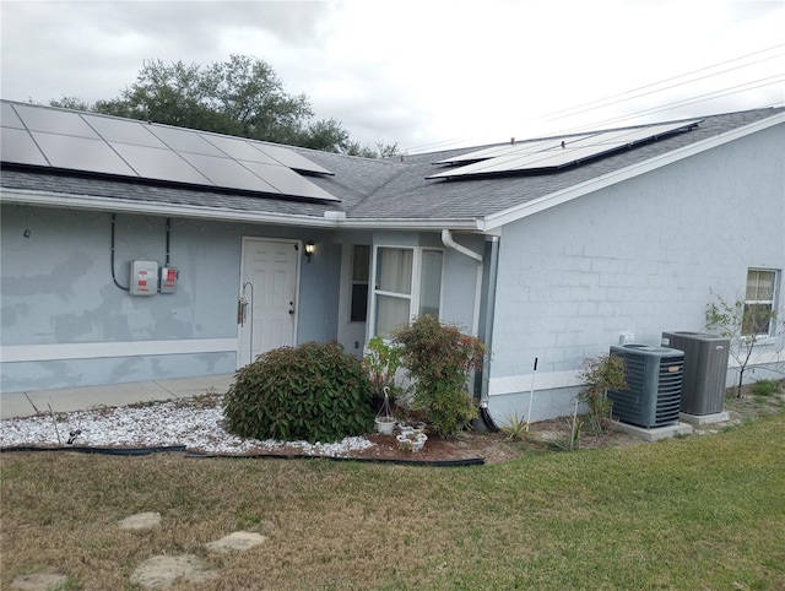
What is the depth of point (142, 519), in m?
4.320
